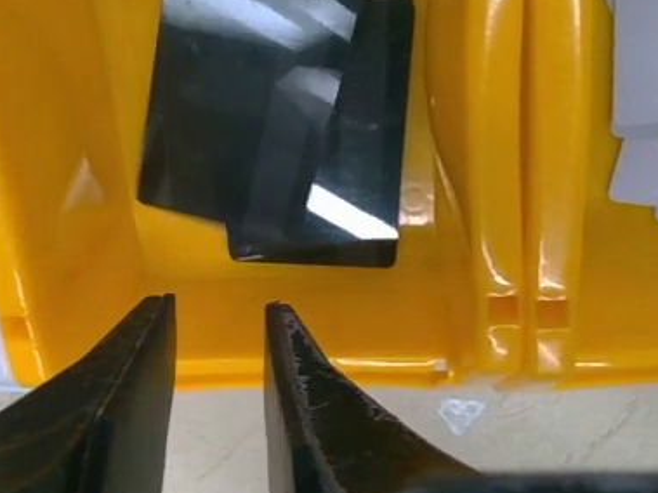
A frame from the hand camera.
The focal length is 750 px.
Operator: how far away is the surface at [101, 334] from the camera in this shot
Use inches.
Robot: Its depth is about 8 inches.
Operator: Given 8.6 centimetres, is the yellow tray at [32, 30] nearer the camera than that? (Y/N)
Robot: N
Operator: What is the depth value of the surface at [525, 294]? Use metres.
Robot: The surface at [525, 294] sits about 0.16 metres away.
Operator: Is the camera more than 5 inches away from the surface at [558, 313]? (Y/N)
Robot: Y
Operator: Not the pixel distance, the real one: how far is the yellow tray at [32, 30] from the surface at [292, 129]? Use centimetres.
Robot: I get 8 centimetres.
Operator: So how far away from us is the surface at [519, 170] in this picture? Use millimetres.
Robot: It's 154 millimetres away.
